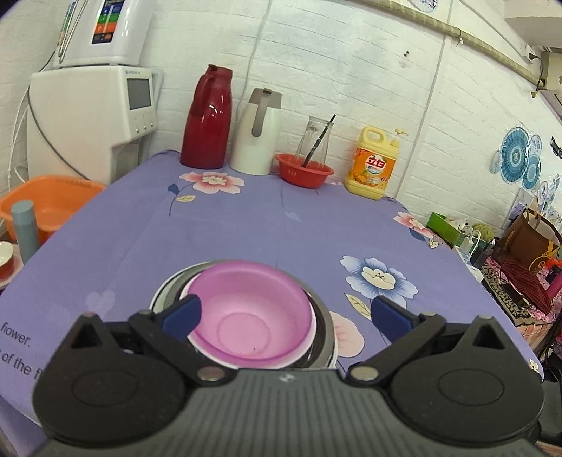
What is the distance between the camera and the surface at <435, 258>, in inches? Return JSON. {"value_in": 22.0}
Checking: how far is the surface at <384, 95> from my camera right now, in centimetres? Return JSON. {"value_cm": 79.7}
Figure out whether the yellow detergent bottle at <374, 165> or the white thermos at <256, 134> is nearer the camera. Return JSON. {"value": "white thermos"}
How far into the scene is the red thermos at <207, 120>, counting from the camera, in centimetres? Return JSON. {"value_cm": 64.6}
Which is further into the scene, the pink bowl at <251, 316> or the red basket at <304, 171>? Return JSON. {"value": "red basket"}
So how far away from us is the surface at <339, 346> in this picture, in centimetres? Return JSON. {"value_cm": 27.2}
